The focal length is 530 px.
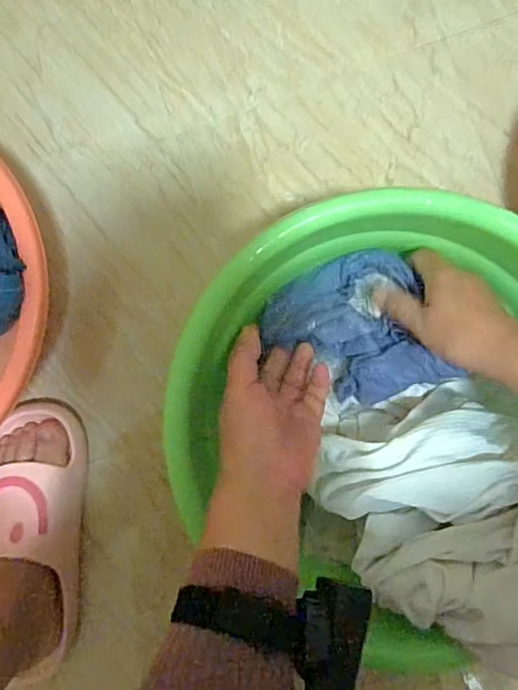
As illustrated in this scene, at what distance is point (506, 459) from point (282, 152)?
34.8 centimetres

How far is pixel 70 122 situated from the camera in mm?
534

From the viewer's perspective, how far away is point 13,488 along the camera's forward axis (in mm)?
510

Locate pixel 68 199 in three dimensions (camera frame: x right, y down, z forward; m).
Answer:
(-0.201, -0.154, 0.541)

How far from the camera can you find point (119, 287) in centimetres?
54.7

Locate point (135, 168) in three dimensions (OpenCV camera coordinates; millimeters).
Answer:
(-130, -186, 538)

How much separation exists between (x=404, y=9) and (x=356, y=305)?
31.5 cm

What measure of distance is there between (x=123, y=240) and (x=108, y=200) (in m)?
0.04

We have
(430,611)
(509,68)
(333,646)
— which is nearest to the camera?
(333,646)

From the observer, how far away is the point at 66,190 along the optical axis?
0.54 m

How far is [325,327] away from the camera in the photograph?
0.49 meters

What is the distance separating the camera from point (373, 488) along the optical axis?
43.9cm

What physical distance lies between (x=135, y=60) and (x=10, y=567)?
0.50 meters

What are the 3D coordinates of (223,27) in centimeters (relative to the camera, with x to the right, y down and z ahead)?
(-3.7, -33.4, 52.5)

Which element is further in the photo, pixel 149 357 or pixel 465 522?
pixel 149 357

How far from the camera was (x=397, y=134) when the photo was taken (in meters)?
0.53

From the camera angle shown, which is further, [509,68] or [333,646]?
[509,68]

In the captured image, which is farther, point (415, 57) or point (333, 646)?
point (415, 57)

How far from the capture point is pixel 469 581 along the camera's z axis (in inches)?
16.28

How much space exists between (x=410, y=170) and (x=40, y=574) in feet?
1.71

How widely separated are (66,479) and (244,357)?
9.47 inches

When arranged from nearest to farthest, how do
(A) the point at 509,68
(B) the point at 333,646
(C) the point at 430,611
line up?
1. (B) the point at 333,646
2. (C) the point at 430,611
3. (A) the point at 509,68

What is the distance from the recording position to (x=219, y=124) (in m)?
0.53
